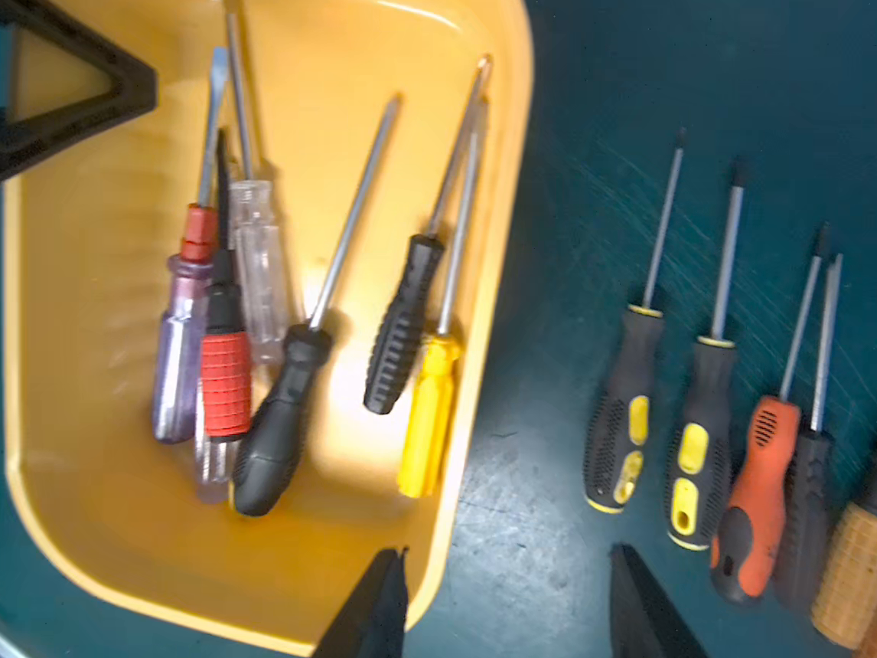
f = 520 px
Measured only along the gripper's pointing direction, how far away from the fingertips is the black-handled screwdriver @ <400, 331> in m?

0.133 metres

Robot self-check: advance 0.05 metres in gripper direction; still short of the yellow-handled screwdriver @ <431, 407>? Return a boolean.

true

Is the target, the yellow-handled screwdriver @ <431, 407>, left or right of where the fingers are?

left

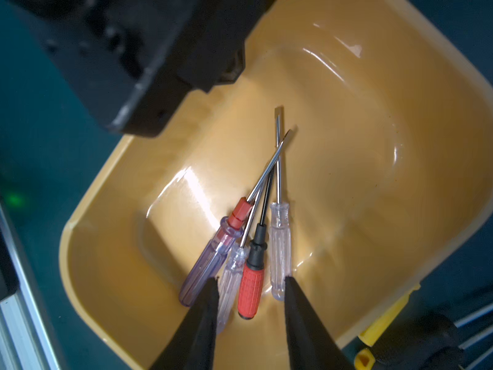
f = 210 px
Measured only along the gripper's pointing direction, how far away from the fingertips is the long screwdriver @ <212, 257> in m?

0.066 metres

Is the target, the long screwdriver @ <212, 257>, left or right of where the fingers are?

left

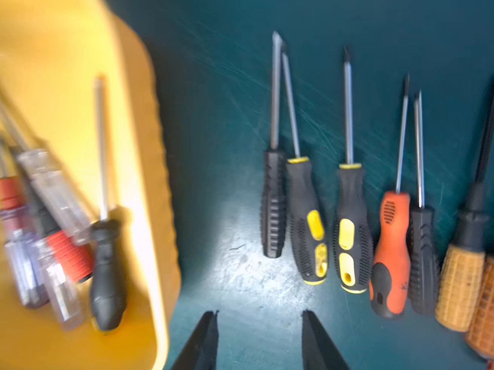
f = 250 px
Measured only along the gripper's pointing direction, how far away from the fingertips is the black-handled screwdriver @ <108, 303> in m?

0.074 metres

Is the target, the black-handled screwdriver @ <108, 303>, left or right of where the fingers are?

left

